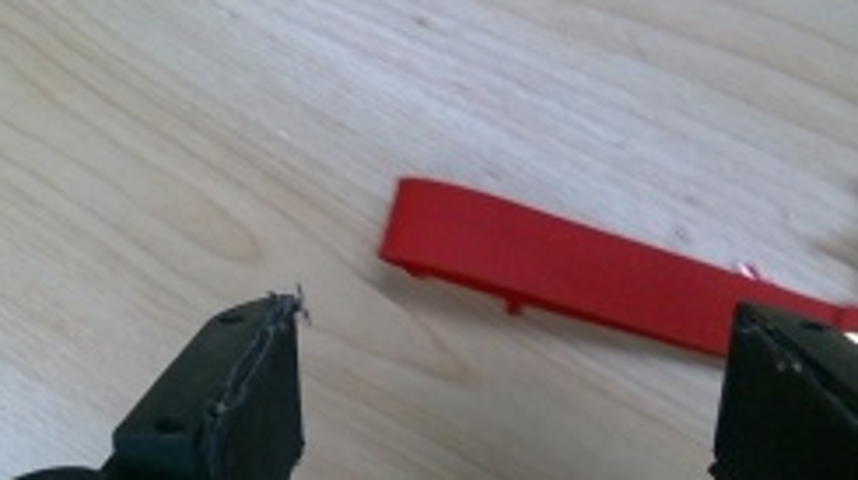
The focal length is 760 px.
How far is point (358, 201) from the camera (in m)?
0.156
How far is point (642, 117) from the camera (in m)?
0.161
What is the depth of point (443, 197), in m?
0.143
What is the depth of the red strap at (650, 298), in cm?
14.2
